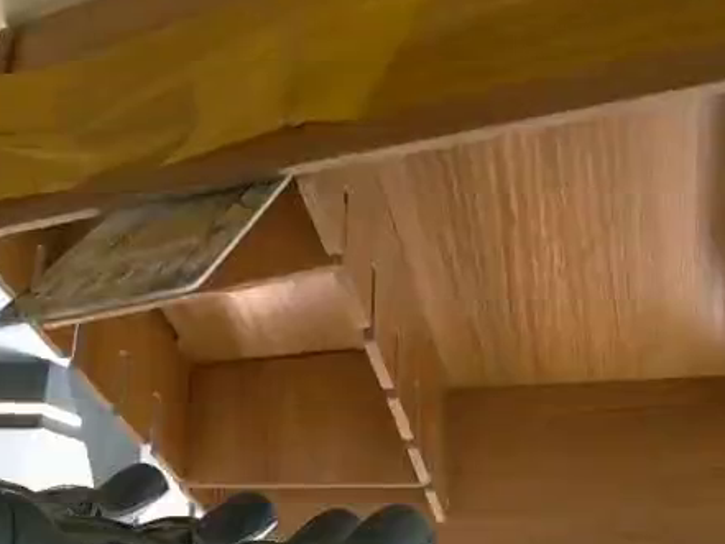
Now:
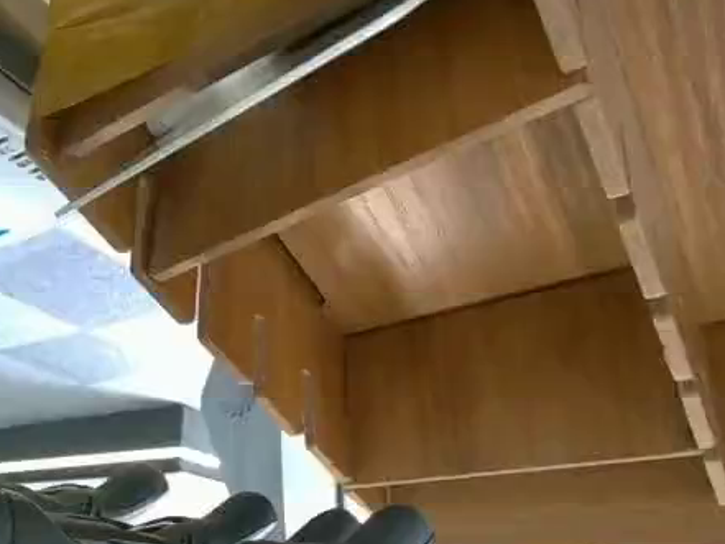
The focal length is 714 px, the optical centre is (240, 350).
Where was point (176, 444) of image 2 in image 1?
[39, 401]
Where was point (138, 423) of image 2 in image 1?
[2, 376]
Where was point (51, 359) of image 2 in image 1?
out of view
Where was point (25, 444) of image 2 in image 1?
out of view
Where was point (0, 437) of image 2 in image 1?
out of view
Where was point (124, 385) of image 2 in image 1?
out of view
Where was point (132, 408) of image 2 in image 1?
out of view
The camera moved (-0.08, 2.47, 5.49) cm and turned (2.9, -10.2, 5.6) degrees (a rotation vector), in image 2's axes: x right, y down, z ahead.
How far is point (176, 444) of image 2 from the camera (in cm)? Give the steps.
Same point in image 1: (39, 401)
Lens distortion: small
With the camera's turn undone = (39, 401) rotated by (-2.9, 10.2, -5.6) degrees = (178, 448)
Parallax in y = 448 − 444 = 4 px, too small to triangulate
Estimated depth ≈ 327.8 cm
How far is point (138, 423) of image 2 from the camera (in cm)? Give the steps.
Same point in image 1: (2, 376)
Lens distortion: small
With the camera's turn undone = (2, 376) rotated by (-2.9, 10.2, -5.6) degrees = (141, 427)
Parallax in y = 427 − 423 = 4 px, too small to triangulate
Estimated depth ≈ 341.0 cm
